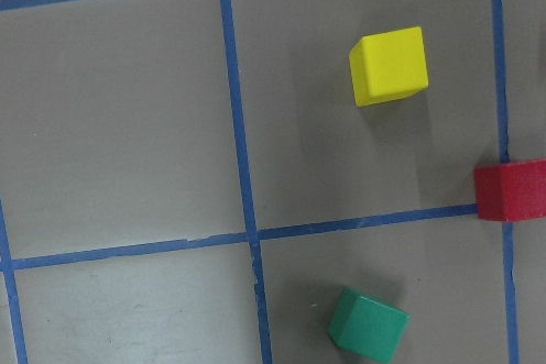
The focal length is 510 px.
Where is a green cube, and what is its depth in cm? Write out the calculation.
Position in the image: (367, 327)
Endpoints: (334, 313), (399, 340)
Apparent span = √((399 - 334)² + (340 - 313)²) = 70 px
Actual span ≈ 6.2 cm
Depth = focal length × actual span / apparent span = 510 × 6.2 / 70 = 45.2 cm
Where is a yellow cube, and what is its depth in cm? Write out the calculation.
Position in the image: (389, 63)
Endpoints: (351, 73), (425, 59)
Apparent span = √((425 - 351)² + (73 - 59)²) = 75 px
Actual span ≈ 6.2 cm
Depth = focal length × actual span / apparent span = 510 × 6.2 / 75 = 42.2 cm
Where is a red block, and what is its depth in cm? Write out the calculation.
Position in the image: (517, 190)
Endpoints: (514, 161), (521, 219)
Apparent span = √((521 - 514)² + (219 - 161)²) = 58 px
Actual span ≈ 5.0 cm
Depth = focal length × actual span / apparent span = 510 × 5.0 / 58 = 44.0 cm
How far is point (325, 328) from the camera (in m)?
0.500
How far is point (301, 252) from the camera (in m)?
0.492
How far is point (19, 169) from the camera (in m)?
0.486
